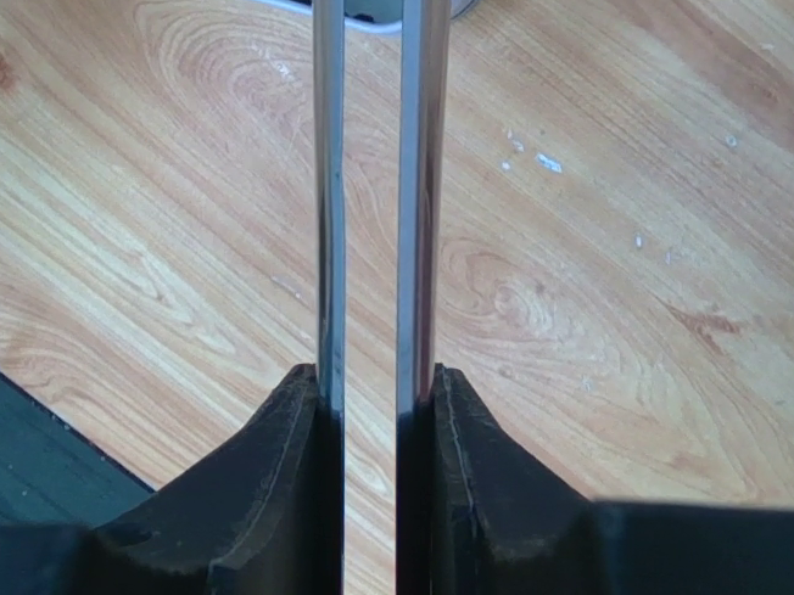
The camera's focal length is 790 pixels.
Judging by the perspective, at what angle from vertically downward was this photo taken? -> about 24 deg
